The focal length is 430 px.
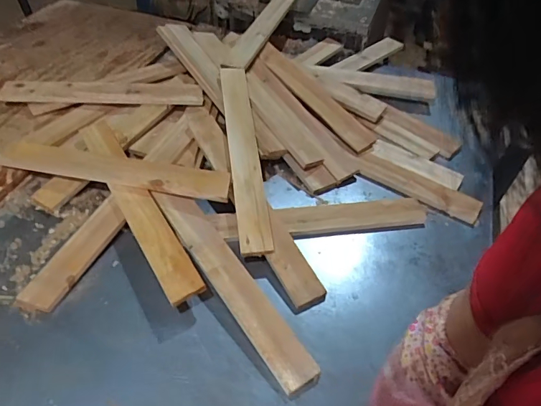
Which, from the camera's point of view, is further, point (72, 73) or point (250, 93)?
point (72, 73)

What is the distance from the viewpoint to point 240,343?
66.6 cm

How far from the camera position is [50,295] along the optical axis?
0.684 meters

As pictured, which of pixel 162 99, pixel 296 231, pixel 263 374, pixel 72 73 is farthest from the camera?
pixel 72 73

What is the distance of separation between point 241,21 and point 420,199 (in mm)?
839

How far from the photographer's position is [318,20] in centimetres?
119.8

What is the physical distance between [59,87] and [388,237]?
2.667 ft

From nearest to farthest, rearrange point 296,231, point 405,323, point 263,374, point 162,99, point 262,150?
point 263,374 < point 405,323 < point 296,231 < point 262,150 < point 162,99

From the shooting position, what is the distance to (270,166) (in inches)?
35.90

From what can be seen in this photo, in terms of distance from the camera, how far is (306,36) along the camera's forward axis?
1214 millimetres

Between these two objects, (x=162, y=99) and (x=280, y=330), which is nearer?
(x=280, y=330)

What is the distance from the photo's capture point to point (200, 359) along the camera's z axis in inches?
25.52

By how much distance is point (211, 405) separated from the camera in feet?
1.983

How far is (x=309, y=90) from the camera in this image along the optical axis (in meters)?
1.057

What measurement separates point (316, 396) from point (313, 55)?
0.829m

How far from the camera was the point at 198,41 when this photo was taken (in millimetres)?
1099

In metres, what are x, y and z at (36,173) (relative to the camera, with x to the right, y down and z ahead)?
(-0.468, -0.058, 0.861)

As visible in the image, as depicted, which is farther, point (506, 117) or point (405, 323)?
point (506, 117)

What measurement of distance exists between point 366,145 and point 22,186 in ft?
2.384

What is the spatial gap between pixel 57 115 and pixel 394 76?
842 millimetres

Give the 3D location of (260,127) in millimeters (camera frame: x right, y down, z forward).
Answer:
(-23, -164, 933)

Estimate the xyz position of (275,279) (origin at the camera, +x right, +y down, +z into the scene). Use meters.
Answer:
(0.008, 0.132, 0.745)

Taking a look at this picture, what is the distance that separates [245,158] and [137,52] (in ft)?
1.820
